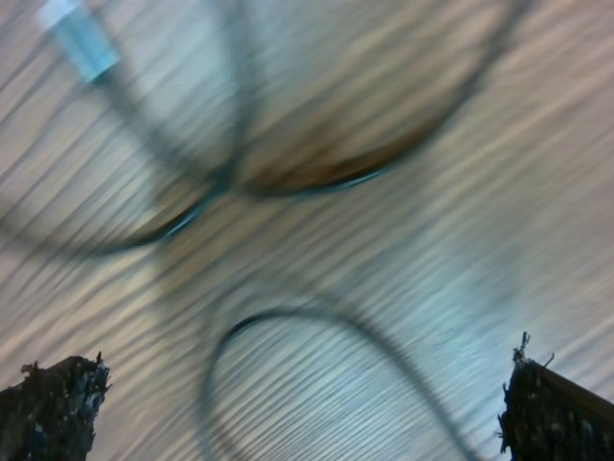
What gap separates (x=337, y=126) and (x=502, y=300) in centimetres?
10.5

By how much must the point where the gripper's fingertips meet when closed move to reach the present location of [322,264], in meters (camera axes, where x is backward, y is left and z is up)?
(-0.077, -0.007, 0.020)

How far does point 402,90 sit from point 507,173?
5.4cm

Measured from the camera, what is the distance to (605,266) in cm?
17.9

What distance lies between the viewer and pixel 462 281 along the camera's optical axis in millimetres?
177

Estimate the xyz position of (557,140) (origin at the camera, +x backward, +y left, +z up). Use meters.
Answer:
(-0.162, -0.099, 0.036)

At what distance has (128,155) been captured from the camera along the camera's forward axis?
0.510 ft

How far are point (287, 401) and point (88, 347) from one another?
0.296 feet

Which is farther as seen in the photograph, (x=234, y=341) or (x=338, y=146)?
(x=234, y=341)

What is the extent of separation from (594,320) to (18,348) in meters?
0.25

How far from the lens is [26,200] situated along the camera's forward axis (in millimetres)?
158

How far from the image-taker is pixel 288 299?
0.18 metres

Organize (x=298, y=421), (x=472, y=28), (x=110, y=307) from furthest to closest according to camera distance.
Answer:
(x=298, y=421) → (x=110, y=307) → (x=472, y=28)

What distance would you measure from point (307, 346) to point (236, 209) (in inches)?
2.69

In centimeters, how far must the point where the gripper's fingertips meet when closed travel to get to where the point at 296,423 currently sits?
11.4

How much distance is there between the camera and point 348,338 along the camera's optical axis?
18.3cm

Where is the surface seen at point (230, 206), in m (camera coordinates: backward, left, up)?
(-0.163, 0.030, 0.009)

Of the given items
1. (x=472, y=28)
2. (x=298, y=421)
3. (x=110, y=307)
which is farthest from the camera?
(x=298, y=421)

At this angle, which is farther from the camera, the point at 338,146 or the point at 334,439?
the point at 334,439

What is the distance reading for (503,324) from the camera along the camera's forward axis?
0.605ft

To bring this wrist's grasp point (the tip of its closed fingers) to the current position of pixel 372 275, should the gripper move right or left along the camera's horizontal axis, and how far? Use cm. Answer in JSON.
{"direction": "right", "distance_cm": 2.8}

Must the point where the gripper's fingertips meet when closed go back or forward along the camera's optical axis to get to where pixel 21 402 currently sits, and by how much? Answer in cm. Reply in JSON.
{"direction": "back", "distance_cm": 2.6}

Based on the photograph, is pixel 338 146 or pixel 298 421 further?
pixel 298 421

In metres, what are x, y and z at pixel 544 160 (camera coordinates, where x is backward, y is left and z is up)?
(-0.164, -0.095, 0.028)

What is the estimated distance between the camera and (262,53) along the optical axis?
0.15 m

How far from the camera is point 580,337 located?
189 millimetres

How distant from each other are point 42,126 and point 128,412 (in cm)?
12.8
